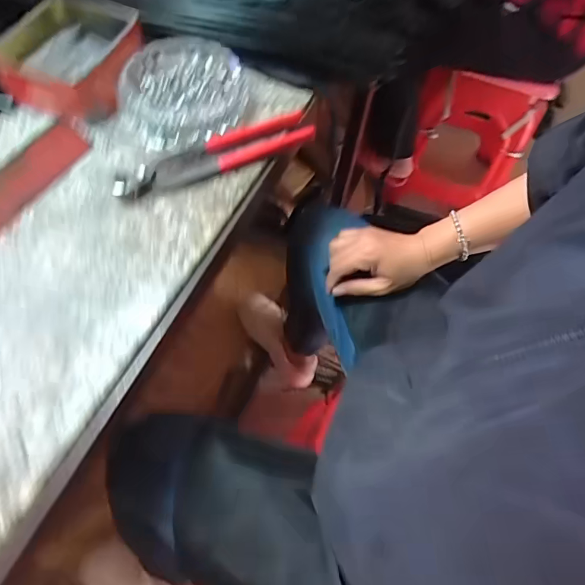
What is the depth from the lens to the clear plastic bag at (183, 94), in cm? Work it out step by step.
Edge pixels: (117, 94), (250, 94)
True size parallel to the image plane: about 13.2 cm
Size in the image = 250 - 117 = 133 px
Focal length: about 400 px
Depth = focal length * true size / size in the image = 400 * 13.2 / 133 = 39.7 cm
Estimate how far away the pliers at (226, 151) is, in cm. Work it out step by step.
Edge pixels: (112, 194), (311, 124)
True size parallel to the image plane: about 19.6 cm
Size in the image = sqrt((311 - 112)^2 + (194 - 124)^2) = 211 px
Depth = focal length * true size / size in the image = 400 * 19.6 / 211 = 37.2 cm
